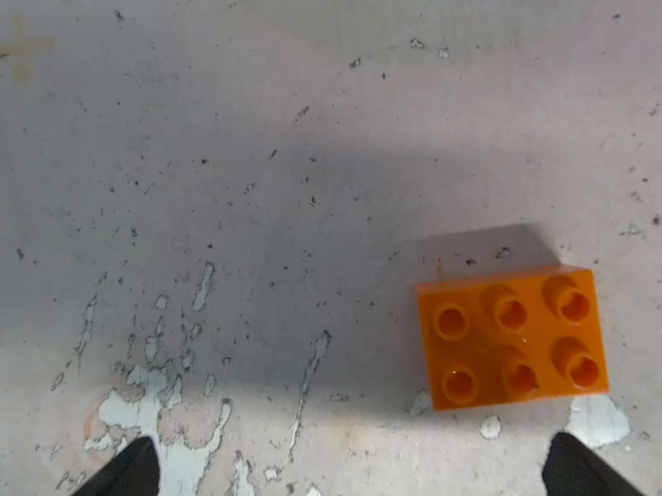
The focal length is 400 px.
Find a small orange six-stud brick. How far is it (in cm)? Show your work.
Position in the image: (512, 339)
Opposite edges: (424, 350), (600, 327)
Size in the image = √((600 − 424)² + (350 − 327)²) = 177 px
Real size ≈ 4.7 cm
Distance = focal length × real size ÷ size in the image = 400 × 4.7 ÷ 177 = 10.6 cm
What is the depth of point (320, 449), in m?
0.133
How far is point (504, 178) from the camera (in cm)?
12.8
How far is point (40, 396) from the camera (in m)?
0.143
